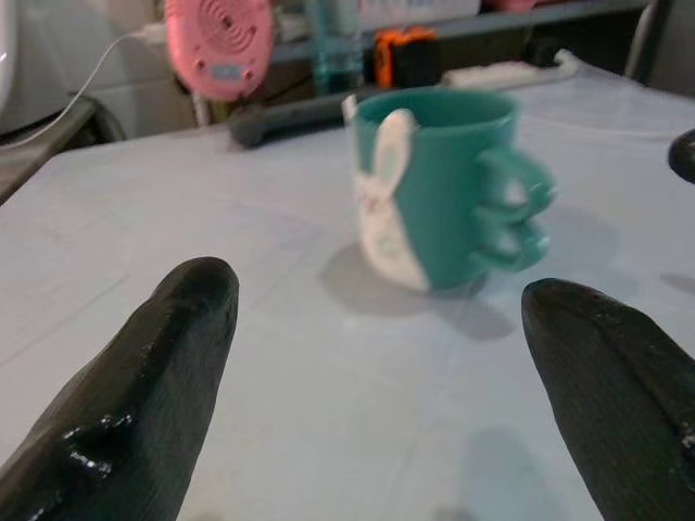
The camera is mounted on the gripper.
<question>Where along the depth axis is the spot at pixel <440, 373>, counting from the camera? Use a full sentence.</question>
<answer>Seen from the camera, the spot at pixel <440, 373> lies at a depth of 19.1 centimetres.</answer>
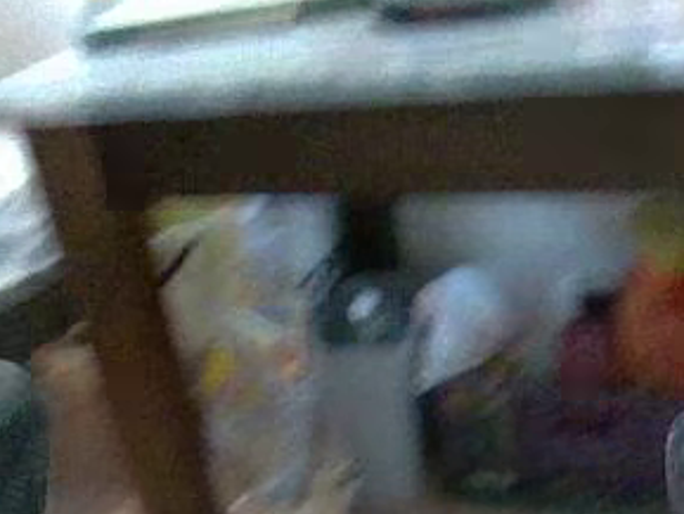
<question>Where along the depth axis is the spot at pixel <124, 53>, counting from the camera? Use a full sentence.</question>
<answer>Seen from the camera, the spot at pixel <124, 53> lies at a depth of 84.2 centimetres.</answer>
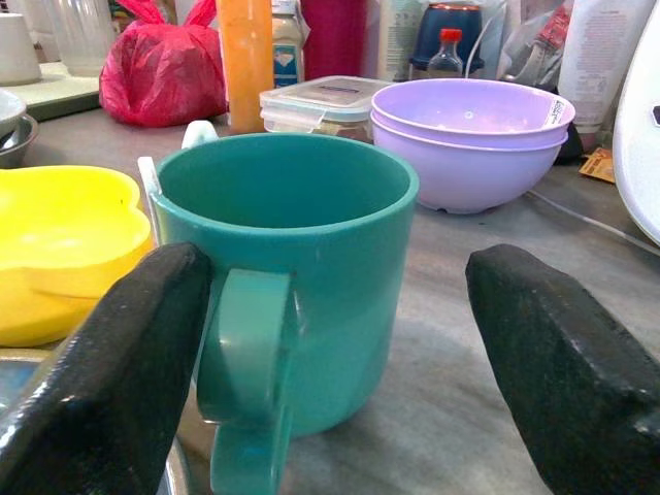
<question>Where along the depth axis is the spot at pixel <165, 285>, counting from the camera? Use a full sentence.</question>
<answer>Seen from the camera, the spot at pixel <165, 285> lies at a depth of 7.2 centimetres.</answer>
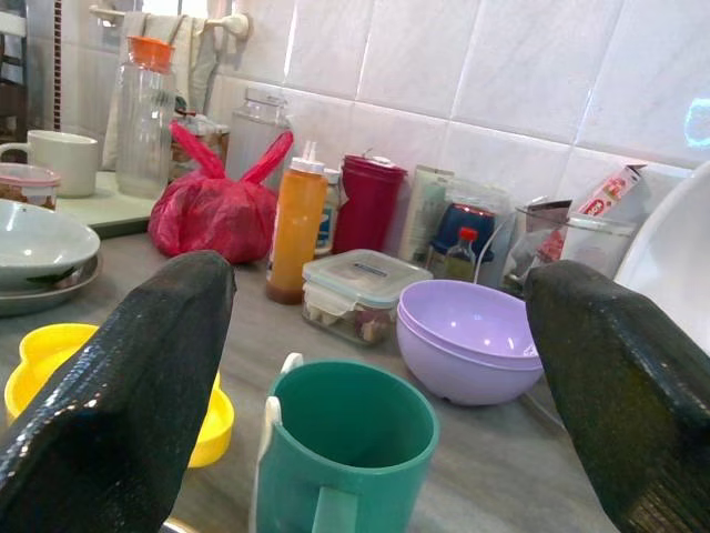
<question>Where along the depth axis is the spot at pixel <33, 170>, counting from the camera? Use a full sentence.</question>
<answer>Seen from the camera, the spot at pixel <33, 170> lies at a depth of 55.6 centimetres.</answer>
